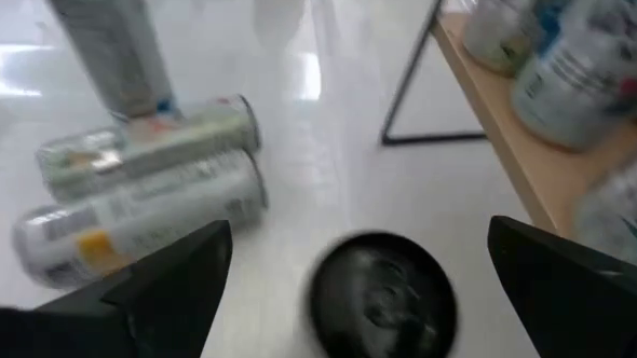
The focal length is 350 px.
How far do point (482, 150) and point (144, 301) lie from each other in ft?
1.278

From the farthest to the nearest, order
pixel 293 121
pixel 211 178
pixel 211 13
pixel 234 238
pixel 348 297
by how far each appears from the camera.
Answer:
1. pixel 211 13
2. pixel 293 121
3. pixel 234 238
4. pixel 211 178
5. pixel 348 297

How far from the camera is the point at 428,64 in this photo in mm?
457

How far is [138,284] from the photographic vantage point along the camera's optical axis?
0.067m

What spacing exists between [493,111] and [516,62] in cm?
3.8

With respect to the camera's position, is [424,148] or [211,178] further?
[424,148]

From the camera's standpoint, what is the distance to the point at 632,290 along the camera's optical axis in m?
0.059

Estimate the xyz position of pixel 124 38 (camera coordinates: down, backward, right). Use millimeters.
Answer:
(-100, -249, -138)

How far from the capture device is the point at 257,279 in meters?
0.276

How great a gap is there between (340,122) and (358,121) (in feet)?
0.070

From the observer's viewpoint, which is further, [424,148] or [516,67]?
[424,148]

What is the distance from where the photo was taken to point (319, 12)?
19.29 inches

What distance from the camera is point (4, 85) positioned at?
35.0cm

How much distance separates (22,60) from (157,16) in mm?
152

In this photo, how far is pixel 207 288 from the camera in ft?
0.295

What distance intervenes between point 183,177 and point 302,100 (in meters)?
0.182

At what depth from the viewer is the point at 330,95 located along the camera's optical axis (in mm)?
402

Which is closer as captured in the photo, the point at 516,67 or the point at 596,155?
the point at 596,155

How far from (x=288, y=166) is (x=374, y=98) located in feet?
0.468

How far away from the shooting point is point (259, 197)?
27.4 cm

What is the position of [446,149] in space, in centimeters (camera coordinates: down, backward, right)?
(-3.3, -37.8, 14.0)

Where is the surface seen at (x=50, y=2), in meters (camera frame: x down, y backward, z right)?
(-0.115, -0.229, -0.175)

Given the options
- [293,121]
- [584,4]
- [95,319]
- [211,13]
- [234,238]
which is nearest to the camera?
[95,319]
